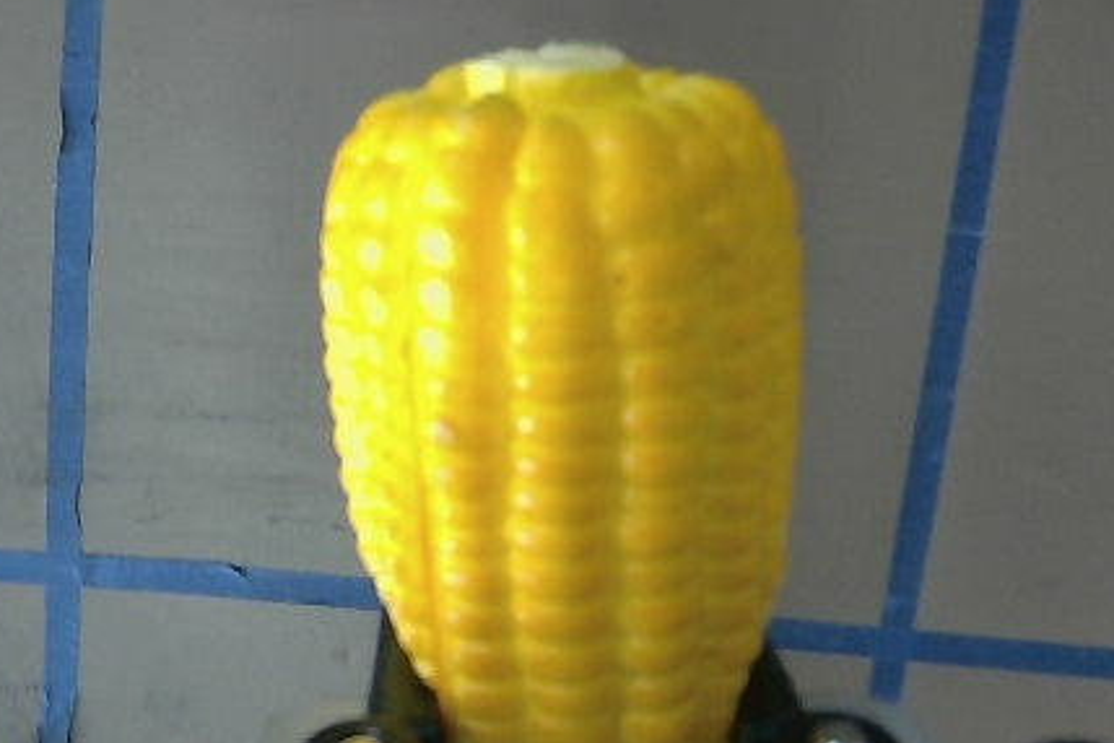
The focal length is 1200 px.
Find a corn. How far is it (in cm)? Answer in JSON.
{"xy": [559, 235], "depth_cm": 10.8}
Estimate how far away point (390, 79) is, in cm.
32.1
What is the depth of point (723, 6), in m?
0.316
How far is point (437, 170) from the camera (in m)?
0.112
